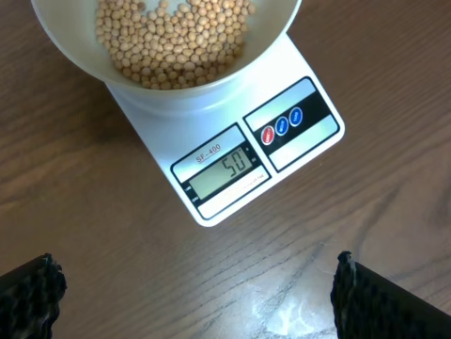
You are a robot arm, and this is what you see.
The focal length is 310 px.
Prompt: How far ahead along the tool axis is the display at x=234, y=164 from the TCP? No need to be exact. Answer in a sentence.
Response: The remaining forward travel before the fingers are even with the display at x=234, y=164 is 0.16 m.

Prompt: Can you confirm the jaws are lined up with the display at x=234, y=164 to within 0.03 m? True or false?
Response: false

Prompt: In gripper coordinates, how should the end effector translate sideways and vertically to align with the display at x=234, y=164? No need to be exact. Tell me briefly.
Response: Shift 0.03 m right and 0.04 m down.

